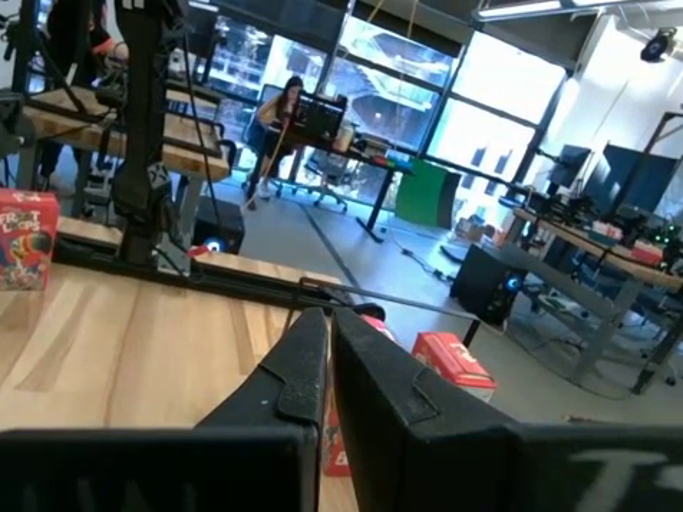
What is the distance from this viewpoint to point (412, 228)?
5037 mm

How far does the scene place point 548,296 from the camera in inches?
157.25

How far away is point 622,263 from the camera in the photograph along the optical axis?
312.4 cm

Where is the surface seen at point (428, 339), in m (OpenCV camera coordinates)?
(0.079, 0.077, 0.444)

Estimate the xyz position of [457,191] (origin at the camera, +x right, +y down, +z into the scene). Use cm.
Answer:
(116.2, -66.0, 491.1)

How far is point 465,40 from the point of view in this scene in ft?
15.74

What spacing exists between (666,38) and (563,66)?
845mm

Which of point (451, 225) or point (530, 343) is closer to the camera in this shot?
point (530, 343)

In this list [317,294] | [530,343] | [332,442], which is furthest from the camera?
[530,343]

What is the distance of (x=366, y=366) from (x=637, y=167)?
14.457ft

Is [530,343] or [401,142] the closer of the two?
[530,343]

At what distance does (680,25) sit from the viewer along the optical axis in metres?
4.38

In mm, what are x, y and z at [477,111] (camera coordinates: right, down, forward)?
(1401, -1517, 5032)

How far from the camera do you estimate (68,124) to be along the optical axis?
1397 millimetres

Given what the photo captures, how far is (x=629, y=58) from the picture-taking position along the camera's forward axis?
4712 millimetres

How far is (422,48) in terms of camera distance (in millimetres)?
4772

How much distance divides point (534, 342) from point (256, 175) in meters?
2.61

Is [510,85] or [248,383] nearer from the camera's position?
[248,383]

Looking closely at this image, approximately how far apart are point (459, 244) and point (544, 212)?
1.11m

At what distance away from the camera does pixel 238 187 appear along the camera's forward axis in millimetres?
4329

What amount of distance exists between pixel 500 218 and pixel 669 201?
4.904 feet

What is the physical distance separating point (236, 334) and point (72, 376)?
0.766 ft

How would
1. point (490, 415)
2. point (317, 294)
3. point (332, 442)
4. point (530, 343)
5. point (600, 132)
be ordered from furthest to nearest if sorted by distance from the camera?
point (600, 132)
point (530, 343)
point (317, 294)
point (332, 442)
point (490, 415)
